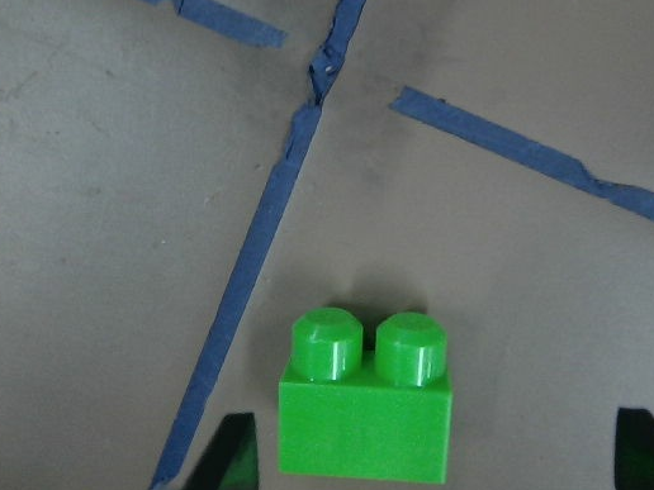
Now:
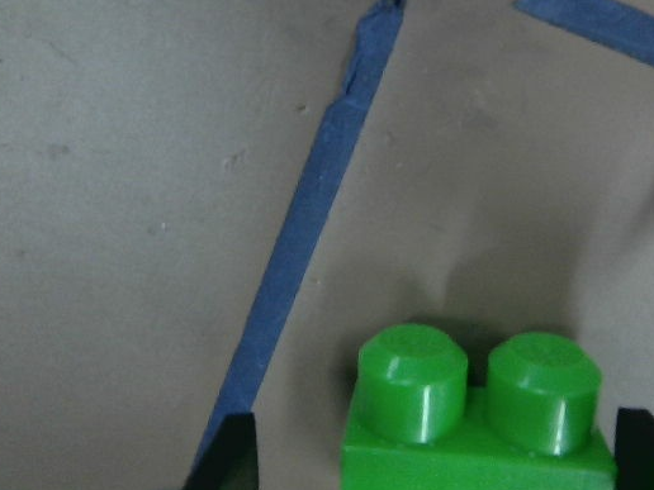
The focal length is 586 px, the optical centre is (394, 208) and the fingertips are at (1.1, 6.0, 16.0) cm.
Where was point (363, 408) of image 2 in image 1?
[294, 359]
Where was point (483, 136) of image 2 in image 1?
[373, 186]
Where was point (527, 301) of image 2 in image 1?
[404, 292]
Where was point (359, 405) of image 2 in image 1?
[293, 358]
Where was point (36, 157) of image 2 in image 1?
[78, 196]
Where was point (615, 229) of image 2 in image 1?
[456, 246]
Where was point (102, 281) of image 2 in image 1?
[118, 279]
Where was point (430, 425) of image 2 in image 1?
[338, 367]
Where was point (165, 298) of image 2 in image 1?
[163, 291]
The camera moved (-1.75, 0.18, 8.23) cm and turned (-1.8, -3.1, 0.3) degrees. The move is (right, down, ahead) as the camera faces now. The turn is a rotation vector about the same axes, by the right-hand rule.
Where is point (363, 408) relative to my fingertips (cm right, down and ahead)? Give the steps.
In image 1: (294, 359)
Lens distortion: small
With the camera's turn undone = (294, 359) rotated by (1.8, 3.1, -0.3) degrees = (328, 339)
Shift in y = 339 - 408 = -69 px
Pixels from centre = 339 - 208 = 131 px
Depth = (focal length * move down - pixels from centre * move ahead) / shift = (586 * 0.18 - 131 * 8.23) / (-69) = (105.48 - 1078.13) / (-69) = -972.65 / (-69) = 14.1 cm
Right of the camera = (x - centre x) * depth / focal length = (363 - 394) * 14.1 / 586 = -0.7 cm
Down from the camera = (y - centre y) * depth / focal length = (408 - 208) * 14.1 / 586 = 4.8 cm
Offset = (right, down, depth) - fingertips = (-0.7, 4.8, 14.1) - (1.1, 6.0, 16.0) = (-1.8, -1.2, -1.9) cm
Would closing now pinch that exact spot? maybe
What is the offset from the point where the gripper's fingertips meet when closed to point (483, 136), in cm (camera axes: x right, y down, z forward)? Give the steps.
In image 1: (373, 186)
Lens distortion: small
With the camera's turn undone = (373, 186) rotated by (1.8, 3.1, -0.3) degrees = (405, 168)
Shift in x = 405 - 483 = -78 px
Pixels from centre = 405 - 394 = 11 px
Depth = (focal length * move right - pixels from centre * move ahead) / shift = (586 * (-1.75) - 11 * 8.23) / (-78) = (-1025.5 - 90.53) / (-78) = -1116.03 / (-78) = 14.3 cm
Right of the camera = (x - centre x) * depth / focal length = (483 - 394) * 14.3 / 586 = 2.2 cm
Down from the camera = (y - centre y) * depth / focal length = (136 - 208) * 14.3 / 586 = -1.8 cm
Offset = (right, down, depth) - fingertips = (2.2, -1.8, 14.3) - (1.1, 6.0, 16.0) = (1.1, -7.8, -1.7) cm
Would closing now pinch that exact spot? no
